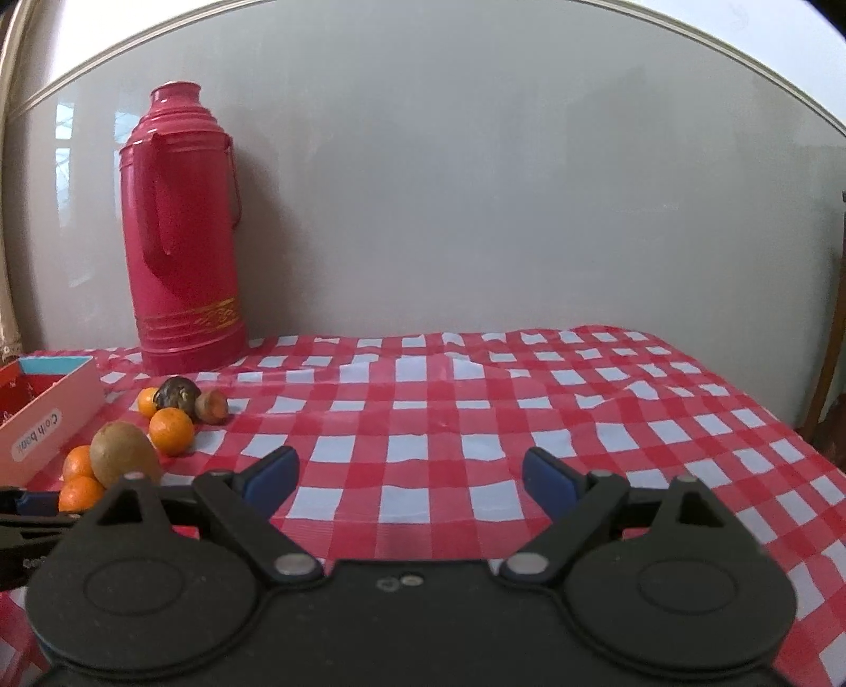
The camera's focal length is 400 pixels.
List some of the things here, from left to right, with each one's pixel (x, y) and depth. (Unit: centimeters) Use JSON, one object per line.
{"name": "brown round fruit", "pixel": [119, 448], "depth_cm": 19.5}
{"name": "orange fruit", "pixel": [146, 406], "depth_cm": 30.5}
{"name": "orange fruit", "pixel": [171, 430], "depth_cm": 26.0}
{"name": "red thermos flask", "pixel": [181, 208], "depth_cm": 35.2}
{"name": "dark green round vegetable", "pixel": [182, 393], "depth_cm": 30.8}
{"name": "small brown fruit", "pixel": [211, 407], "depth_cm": 30.9}

